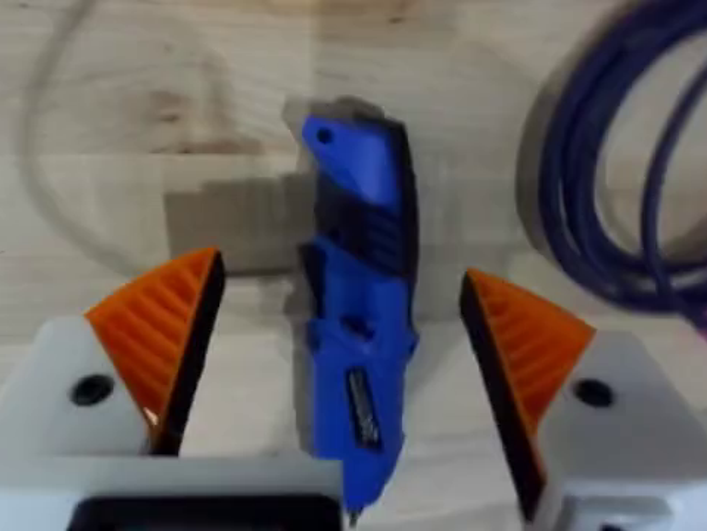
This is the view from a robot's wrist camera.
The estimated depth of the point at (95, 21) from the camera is 21 cm.
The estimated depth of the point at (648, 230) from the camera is 27 cm.
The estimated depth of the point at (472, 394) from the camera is 32 cm.
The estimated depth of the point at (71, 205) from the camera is 23 cm.
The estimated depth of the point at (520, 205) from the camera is 28 cm.
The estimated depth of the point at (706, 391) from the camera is 36 cm.
